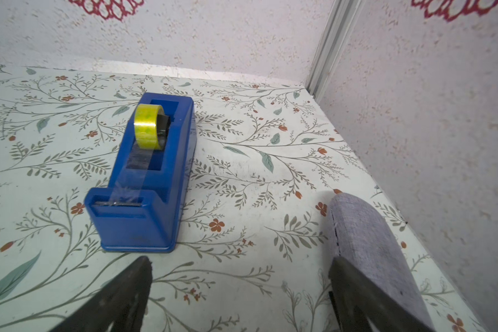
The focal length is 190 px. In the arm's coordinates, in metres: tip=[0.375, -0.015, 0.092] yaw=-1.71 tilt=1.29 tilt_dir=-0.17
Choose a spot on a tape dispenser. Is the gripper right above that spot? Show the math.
Tape dispenser: pixel (148, 178)
Going straight down, the gripper lands at: (232, 307)
Error right in the picture ≈ -0.080 m
Error up in the picture ≈ 0.072 m
Picture right, in the arm's axes = (cos(yaw), sin(yaw)) = (cos(-1.71), sin(-1.71)) = (-0.139, -0.990)
Picture up, in the arm's axes = (-sin(yaw), cos(yaw)) = (0.990, -0.139)
Move = error right × picture right + error up × picture up = -0.080 × (-0.139, -0.990) + 0.072 × (0.990, -0.139) = (0.082, 0.069) m
Goal = tip + move = (0.375, -0.015) + (0.082, 0.069) = (0.457, 0.054) m
Length of the move = √(0.082² + 0.069²) = 0.107 m
Lined up (within 0.02 m)? 0.107 ≥ 0.02, so no
